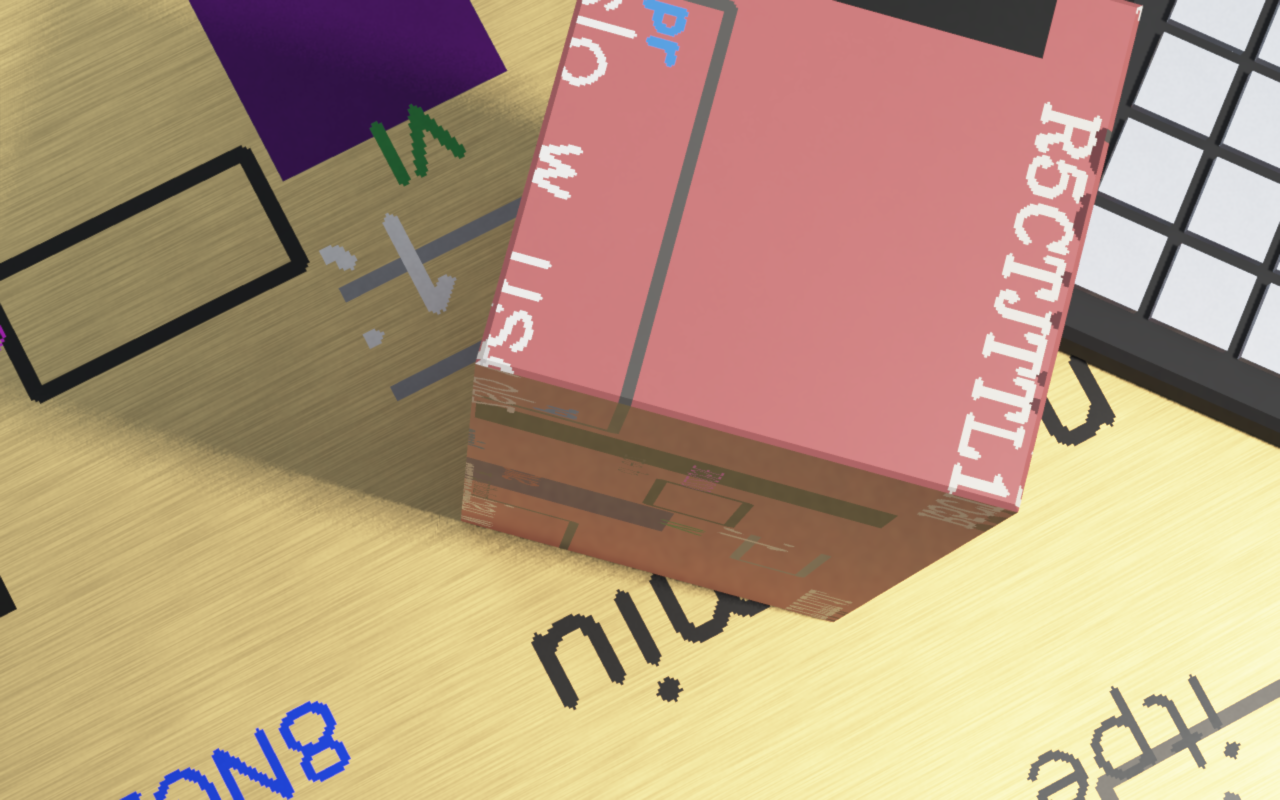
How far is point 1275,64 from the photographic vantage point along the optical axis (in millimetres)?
590

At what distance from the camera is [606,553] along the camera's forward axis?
0.570m

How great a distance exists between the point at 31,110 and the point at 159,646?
109mm

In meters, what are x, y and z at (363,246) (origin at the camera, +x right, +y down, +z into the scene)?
(-0.054, -0.030, 0.589)

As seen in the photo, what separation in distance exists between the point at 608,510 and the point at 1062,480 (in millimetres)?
122

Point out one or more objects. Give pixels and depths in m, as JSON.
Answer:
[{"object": "box", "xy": [791, 285], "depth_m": 0.402}]

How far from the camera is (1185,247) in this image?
1.912 ft

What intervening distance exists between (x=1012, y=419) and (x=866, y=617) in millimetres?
188

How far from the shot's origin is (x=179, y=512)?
1.898 ft

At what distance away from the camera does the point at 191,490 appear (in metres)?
0.579

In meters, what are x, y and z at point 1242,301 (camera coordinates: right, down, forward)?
(0.117, -0.019, 0.582)

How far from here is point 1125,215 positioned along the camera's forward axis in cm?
58.6

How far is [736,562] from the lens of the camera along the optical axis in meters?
0.532

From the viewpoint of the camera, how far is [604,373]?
0.398 metres

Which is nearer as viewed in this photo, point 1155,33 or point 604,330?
point 604,330

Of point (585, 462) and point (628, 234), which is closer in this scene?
point (628, 234)

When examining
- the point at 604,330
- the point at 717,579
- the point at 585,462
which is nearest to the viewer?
the point at 604,330
